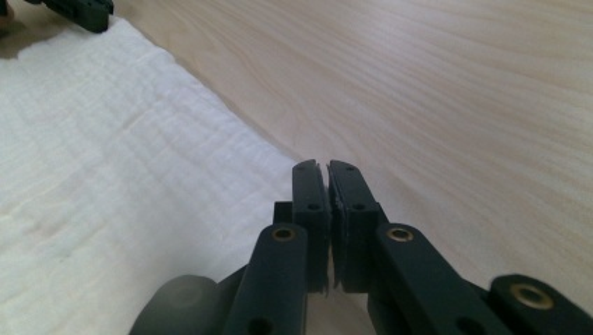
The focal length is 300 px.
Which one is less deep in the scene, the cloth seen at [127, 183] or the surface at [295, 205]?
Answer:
surface at [295, 205]
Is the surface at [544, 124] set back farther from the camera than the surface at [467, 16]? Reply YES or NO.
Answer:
NO
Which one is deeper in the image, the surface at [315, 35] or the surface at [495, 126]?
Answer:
surface at [315, 35]
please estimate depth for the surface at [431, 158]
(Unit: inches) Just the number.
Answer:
5.1
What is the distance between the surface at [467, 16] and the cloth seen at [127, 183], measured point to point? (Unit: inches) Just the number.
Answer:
8.2
